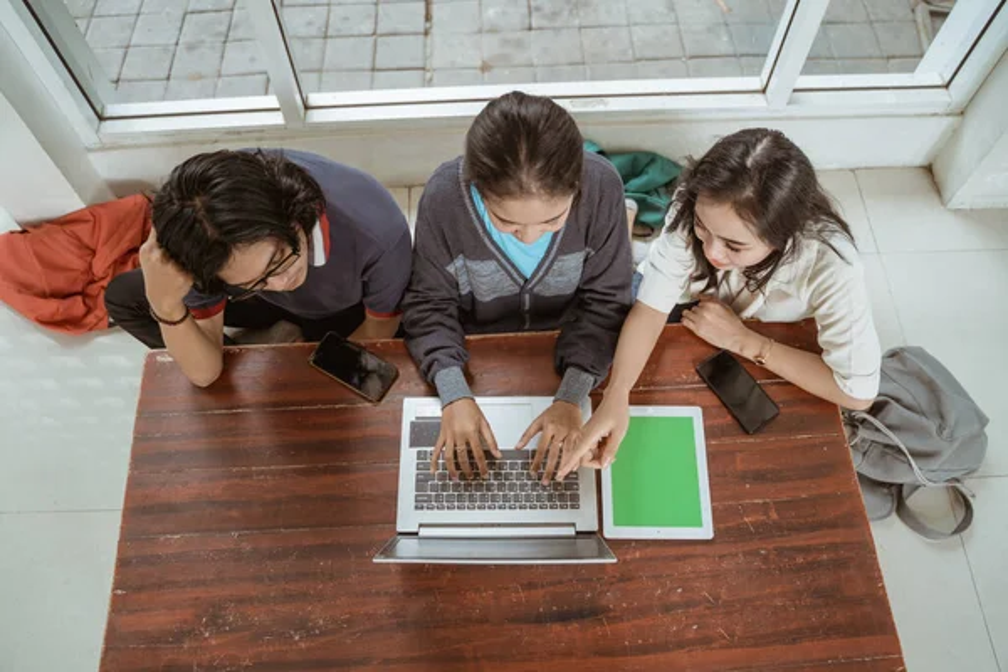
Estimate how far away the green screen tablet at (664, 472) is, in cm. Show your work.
Opposite edges: (657, 405), (657, 539)
Physical size across the view ≈ 23.4 cm
Size in the image = 539 − 405 = 134 px
Focal length ≈ 720 px
Depth = focal length × physical size / size in the image = 720 × 23.4 / 134 = 125.7 cm
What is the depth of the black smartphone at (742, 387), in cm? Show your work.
Opposite edges: (708, 357), (766, 426)
Physical size across the view ≈ 16.4 cm
Size in the image = √((766 − 708)² + (426 − 357)²) = 90 px
Depth = focal length × physical size / size in the image = 720 × 16.4 / 90 = 131.2 cm
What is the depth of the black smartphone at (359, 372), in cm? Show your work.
Opposite edges: (319, 342), (391, 388)
Physical size across the view ≈ 16.1 cm
Size in the image = √((391 − 319)² + (388 − 342)²) = 85 px
Depth = focal length × physical size / size in the image = 720 × 16.1 / 85 = 136.4 cm
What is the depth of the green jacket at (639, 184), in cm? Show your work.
Opposite edges: (583, 145), (678, 178)
Physical size across the view ≈ 31.2 cm
Size in the image = √((678 − 583)² + (178 − 145)²) = 101 px
Depth = focal length × physical size / size in the image = 720 × 31.2 / 101 = 222.4 cm
